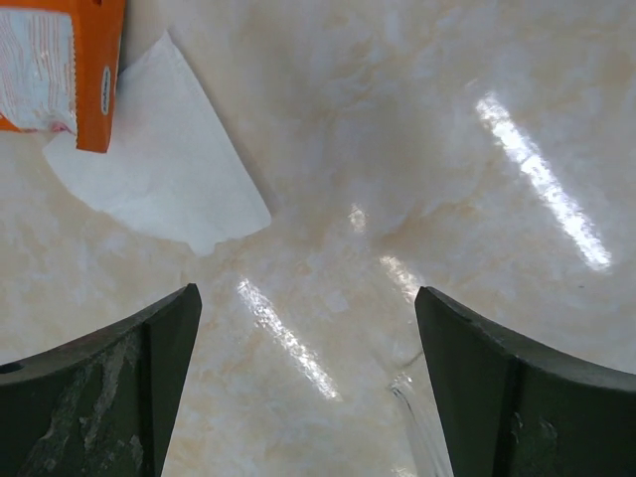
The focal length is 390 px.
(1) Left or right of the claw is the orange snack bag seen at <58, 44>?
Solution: left
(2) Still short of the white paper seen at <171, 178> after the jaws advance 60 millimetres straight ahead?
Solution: yes
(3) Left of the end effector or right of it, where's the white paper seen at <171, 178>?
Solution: left
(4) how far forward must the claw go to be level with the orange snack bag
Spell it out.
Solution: one hundred eleven millimetres
